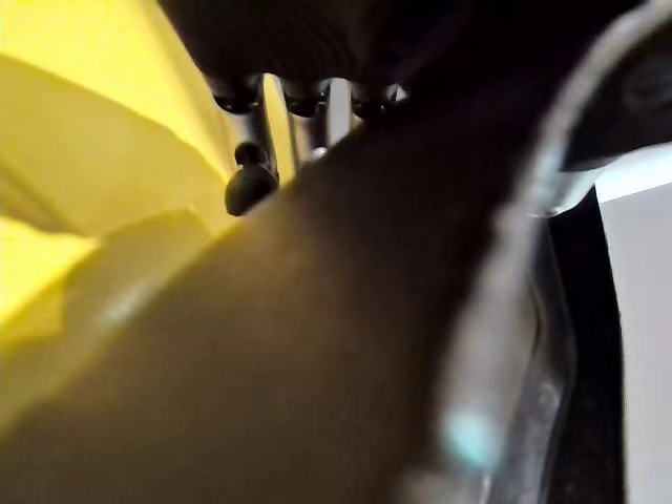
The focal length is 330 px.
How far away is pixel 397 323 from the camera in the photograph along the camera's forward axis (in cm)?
6.7

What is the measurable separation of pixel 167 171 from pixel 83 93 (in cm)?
2.4

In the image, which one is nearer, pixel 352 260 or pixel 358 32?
pixel 358 32

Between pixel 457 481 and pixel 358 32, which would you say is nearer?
pixel 358 32

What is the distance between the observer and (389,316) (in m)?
0.066

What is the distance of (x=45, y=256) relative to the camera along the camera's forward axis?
0.100 meters

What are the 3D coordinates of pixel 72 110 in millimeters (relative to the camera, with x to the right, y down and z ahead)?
(-58, -34, 70)

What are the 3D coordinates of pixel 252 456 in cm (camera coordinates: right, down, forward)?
(-1.8, 3.5, 6.3)

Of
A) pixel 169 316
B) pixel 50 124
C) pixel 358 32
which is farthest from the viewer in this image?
pixel 50 124

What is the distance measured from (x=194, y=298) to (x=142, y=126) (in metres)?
0.051

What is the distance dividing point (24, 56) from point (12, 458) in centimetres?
9.8

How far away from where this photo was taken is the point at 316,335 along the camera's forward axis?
0.203ft

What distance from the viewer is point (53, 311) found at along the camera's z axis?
0.234 feet

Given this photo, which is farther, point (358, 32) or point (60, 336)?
point (60, 336)

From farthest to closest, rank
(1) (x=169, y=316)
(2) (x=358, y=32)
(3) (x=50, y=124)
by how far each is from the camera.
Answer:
1. (3) (x=50, y=124)
2. (1) (x=169, y=316)
3. (2) (x=358, y=32)

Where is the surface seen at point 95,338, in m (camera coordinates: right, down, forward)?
(-0.052, 0.014, 0.069)

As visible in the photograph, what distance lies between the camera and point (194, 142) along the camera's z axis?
9.7cm

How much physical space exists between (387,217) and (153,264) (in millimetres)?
59

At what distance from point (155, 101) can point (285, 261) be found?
60 mm

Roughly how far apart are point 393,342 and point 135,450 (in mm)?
47

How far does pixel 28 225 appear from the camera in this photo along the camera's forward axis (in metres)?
0.096

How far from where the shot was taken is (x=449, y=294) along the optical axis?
7.4cm

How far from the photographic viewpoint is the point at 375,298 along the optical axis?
6.6 centimetres
